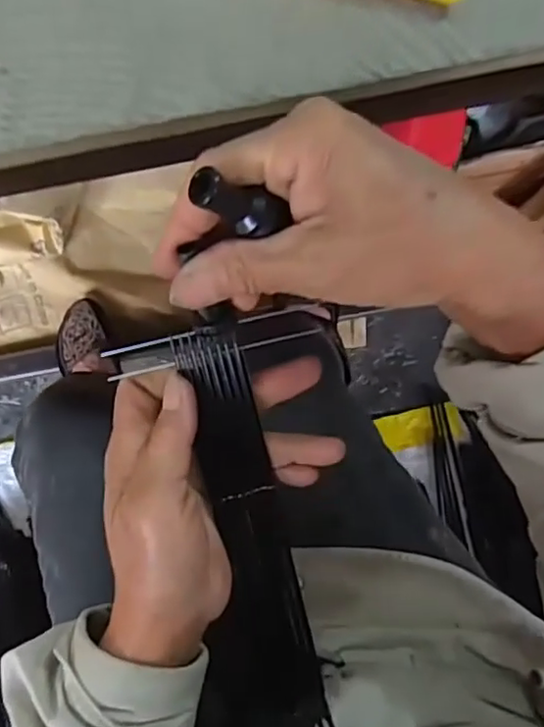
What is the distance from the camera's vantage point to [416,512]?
46.2cm

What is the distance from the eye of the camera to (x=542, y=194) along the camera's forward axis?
43.02 inches

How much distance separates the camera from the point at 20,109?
0.285 m

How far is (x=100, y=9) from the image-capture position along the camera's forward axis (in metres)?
0.297

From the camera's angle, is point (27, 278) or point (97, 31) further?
point (27, 278)

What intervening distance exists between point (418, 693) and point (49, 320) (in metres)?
0.797

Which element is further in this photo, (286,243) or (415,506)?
(415,506)

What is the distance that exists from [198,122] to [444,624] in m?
0.341

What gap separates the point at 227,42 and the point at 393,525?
32.1 centimetres

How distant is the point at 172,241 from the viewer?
0.755 feet

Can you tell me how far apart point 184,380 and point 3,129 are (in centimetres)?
14.4

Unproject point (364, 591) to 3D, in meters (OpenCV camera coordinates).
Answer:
(0.061, 0.154, 0.415)

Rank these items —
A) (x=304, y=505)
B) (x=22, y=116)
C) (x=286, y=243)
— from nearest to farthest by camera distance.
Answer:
(x=286, y=243)
(x=22, y=116)
(x=304, y=505)

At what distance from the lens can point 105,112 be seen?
0.288m

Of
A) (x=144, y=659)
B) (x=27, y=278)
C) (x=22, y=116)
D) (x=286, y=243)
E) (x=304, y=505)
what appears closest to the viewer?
(x=286, y=243)

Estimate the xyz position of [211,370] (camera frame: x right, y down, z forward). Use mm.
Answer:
(-27, 4, 265)

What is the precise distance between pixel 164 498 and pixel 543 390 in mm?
145

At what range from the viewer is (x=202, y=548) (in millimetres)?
253

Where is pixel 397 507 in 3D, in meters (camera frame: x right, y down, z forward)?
(0.089, 0.105, 0.454)

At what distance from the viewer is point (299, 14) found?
0.303 meters

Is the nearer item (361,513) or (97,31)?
(97,31)

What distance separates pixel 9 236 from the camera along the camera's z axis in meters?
0.899

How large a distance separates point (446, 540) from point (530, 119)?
78.4 centimetres
